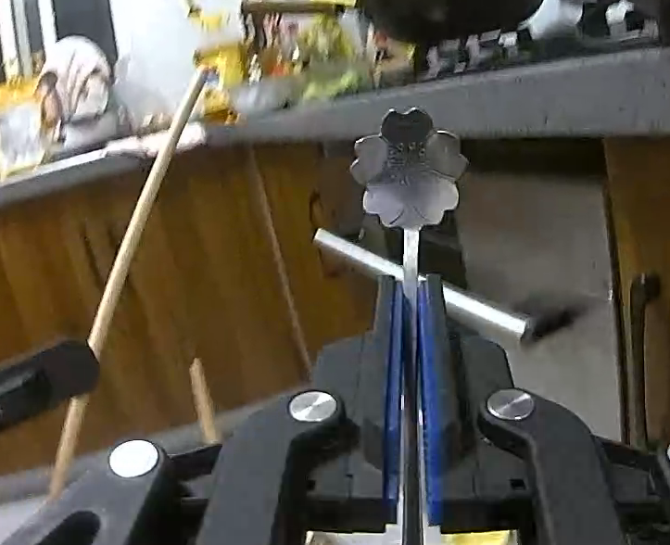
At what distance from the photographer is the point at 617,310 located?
1.205 ft

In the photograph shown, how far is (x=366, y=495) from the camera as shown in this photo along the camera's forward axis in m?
0.072

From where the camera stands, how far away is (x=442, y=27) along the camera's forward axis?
0.888 metres

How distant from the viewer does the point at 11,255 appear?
3.823 ft

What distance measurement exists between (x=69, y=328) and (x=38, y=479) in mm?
453

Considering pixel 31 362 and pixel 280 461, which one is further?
pixel 31 362

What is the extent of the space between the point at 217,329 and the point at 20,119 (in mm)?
909

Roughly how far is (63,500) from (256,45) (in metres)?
1.682

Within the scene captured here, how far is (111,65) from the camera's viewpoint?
1672 mm

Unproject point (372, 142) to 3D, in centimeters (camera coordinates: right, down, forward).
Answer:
(1.0, -3.4, 14.7)

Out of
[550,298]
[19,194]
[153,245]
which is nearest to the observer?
[550,298]

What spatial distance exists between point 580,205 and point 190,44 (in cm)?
159.0

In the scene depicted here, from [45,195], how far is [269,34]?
2.713 ft

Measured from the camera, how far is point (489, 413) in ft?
0.264

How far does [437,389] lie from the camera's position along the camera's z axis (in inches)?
3.40

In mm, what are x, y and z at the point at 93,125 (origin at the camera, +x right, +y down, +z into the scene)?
(-751, -414, 1597)

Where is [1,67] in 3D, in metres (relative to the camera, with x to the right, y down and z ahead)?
(-1.175, -0.631, 1.632)

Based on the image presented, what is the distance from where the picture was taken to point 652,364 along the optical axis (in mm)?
350

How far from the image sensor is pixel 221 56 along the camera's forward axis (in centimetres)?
157.4

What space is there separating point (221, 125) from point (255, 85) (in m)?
0.224

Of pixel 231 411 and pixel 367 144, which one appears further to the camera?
pixel 231 411

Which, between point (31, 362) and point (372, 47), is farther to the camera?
point (372, 47)

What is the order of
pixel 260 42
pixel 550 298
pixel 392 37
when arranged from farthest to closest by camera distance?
1. pixel 260 42
2. pixel 392 37
3. pixel 550 298
